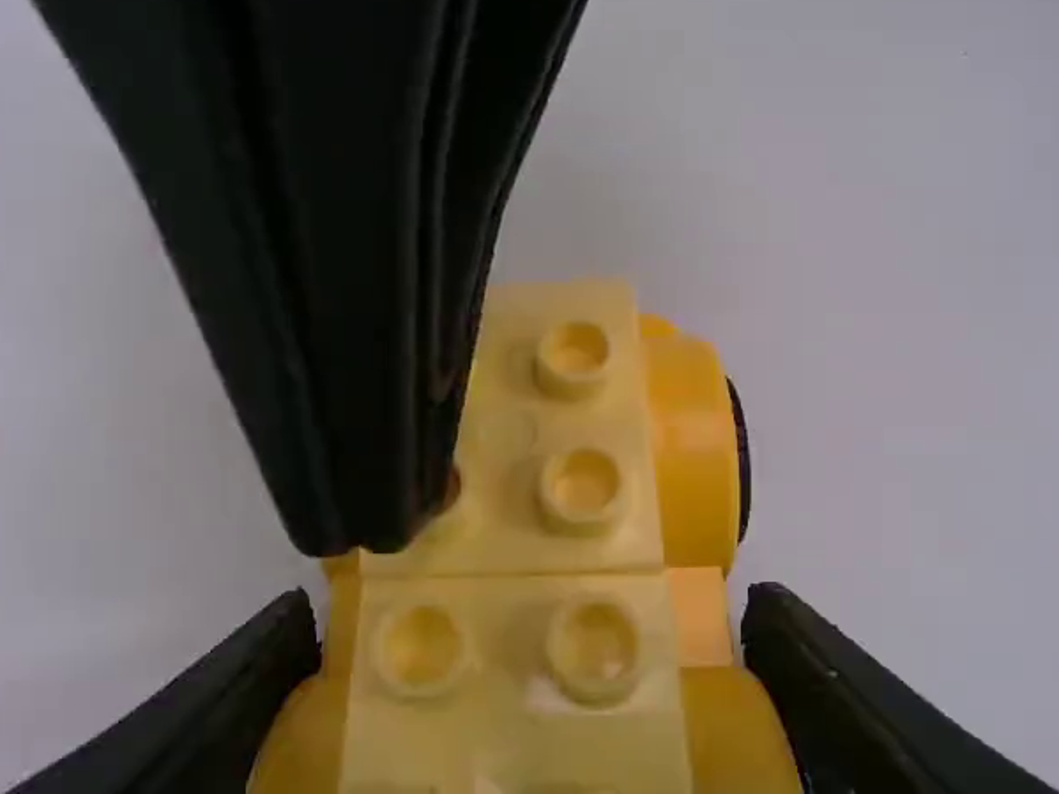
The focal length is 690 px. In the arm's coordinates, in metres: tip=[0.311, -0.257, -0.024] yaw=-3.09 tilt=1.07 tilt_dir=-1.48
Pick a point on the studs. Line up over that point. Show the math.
Studs: at (582, 488)
Spot straight below the gripper: (533, 626)
Offset right in the picture: about 0.007 m
Offset up in the picture: about 0.005 m
Picture right, in the arm's axes = (cos(yaw), sin(yaw)) = (cos(-3.09), sin(-3.09)) = (-0.999, -0.052)
Picture up, in the arm's axes = (-sin(yaw), cos(yaw)) = (0.052, -0.999)
Move = offset right * picture right + offset up * picture up = 0.007 * (-0.999, -0.052) + 0.005 * (0.052, -0.999) = (-0.007, -0.005) m
Target = tip + move = (0.311, -0.257) + (-0.007, -0.005) = (0.304, -0.262) m
Length of the move = sqrt((-0.007)^2 + (-0.005)^2) = 0.009 m
Already lined up (within 0.02 m)? 0.009 < 0.02, so yes
